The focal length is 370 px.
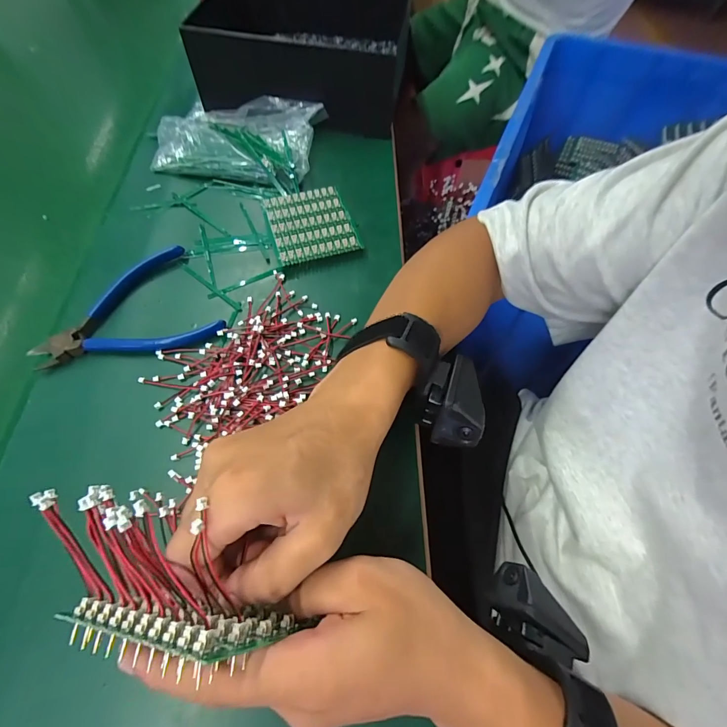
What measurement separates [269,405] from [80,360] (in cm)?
16.4

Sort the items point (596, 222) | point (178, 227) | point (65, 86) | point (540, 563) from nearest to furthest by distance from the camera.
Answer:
point (596, 222) < point (540, 563) < point (178, 227) < point (65, 86)

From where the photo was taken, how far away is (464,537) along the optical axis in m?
0.457

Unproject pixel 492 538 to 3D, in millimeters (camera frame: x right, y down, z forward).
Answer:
(155, 210, 449)

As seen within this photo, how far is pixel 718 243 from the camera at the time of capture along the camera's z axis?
0.203m

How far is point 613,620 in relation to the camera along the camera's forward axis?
0.923ft

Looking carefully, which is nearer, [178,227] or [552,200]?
[552,200]

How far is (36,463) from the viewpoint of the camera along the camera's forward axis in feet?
0.884

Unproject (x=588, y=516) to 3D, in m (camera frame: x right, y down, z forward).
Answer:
(0.181, 0.123, 0.300)

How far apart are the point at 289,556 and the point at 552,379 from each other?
564mm

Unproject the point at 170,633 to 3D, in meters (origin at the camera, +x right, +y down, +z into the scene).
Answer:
(-0.071, 0.099, 0.137)

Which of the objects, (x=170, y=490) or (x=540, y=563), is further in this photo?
(x=540, y=563)

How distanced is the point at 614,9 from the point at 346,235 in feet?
2.994

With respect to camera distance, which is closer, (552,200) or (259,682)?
(259,682)

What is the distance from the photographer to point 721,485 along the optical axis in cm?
20.6

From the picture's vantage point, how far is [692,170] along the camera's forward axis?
21.5 centimetres

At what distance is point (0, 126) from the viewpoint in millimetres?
821

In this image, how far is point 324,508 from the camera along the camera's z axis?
0.170 m

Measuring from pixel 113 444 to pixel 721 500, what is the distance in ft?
1.282

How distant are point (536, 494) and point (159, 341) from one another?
37.4cm

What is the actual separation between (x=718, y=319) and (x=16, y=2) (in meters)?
1.679

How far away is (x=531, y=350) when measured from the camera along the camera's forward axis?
0.586 meters

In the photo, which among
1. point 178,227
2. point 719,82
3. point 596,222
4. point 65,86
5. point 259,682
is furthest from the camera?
point 65,86
